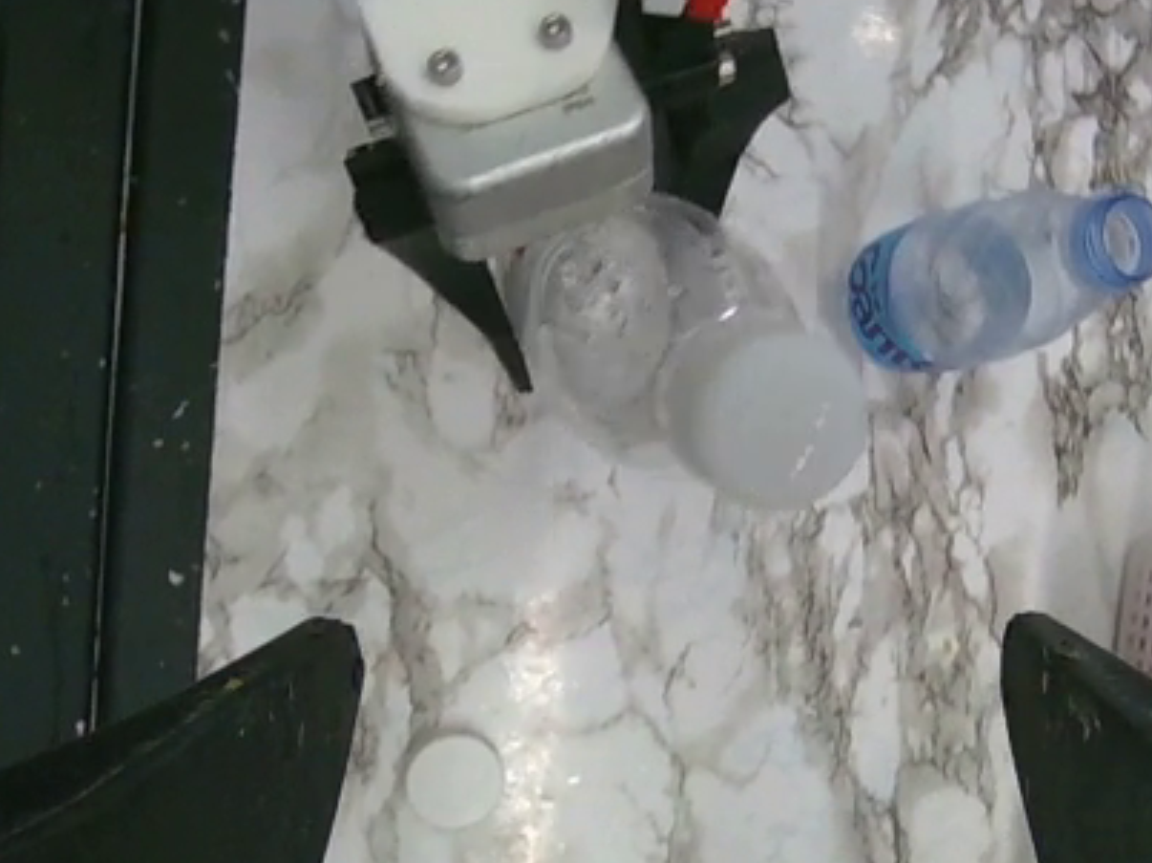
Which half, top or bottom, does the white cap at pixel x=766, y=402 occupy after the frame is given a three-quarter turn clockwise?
top
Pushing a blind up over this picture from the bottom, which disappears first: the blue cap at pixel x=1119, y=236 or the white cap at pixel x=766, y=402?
the white cap
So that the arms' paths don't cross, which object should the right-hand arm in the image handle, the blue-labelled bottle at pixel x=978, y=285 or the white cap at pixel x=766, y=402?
the blue-labelled bottle
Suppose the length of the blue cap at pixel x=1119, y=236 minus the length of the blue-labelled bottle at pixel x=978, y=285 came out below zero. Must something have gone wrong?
no
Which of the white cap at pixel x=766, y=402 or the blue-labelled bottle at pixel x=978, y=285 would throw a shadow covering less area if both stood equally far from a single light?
the white cap
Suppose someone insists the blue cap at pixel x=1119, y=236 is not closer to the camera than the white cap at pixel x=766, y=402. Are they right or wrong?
right
